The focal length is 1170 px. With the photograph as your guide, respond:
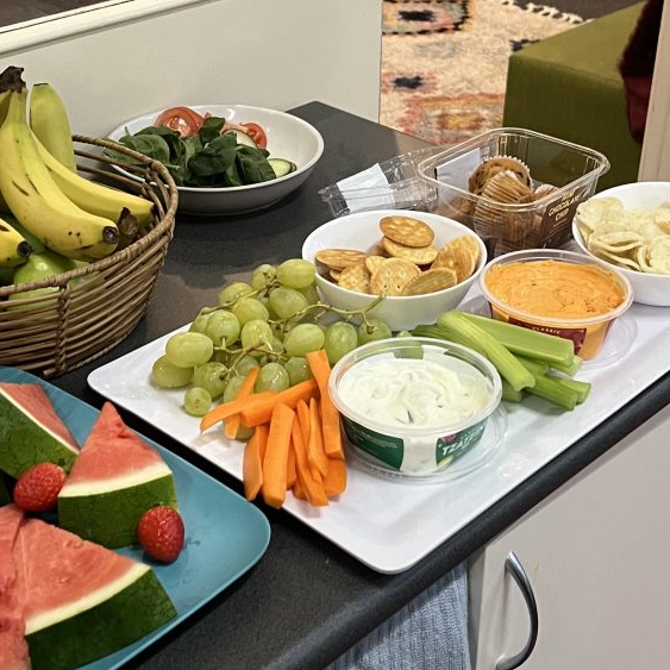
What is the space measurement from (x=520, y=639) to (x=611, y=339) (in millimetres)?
276

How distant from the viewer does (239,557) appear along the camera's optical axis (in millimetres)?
792

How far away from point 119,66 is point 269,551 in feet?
2.44

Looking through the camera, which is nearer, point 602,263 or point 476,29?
point 602,263

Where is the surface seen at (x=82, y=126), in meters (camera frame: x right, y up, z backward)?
(-0.29, 0.24, -1.37)

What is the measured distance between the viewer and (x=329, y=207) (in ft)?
4.35

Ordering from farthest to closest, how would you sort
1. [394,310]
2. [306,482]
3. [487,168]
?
[487,168] > [394,310] > [306,482]

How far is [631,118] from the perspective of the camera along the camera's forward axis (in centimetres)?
262

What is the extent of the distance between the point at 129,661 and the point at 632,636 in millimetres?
684

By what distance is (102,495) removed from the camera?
78 centimetres

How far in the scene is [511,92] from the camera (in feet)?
9.77

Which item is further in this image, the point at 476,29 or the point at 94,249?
the point at 476,29

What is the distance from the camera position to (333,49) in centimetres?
161

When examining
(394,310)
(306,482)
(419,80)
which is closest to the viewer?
(306,482)

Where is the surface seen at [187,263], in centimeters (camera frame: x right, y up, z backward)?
(-15, 7, -121)

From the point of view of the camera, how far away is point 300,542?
0.84 meters

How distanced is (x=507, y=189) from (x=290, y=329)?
11.8 inches

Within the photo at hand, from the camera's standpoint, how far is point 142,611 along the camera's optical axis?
2.35ft

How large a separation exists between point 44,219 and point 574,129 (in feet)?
6.83

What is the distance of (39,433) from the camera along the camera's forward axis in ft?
2.68

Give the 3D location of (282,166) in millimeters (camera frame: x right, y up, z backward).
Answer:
(-59, 190, -1343)

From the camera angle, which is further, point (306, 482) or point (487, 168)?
point (487, 168)

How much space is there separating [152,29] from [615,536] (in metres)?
0.78
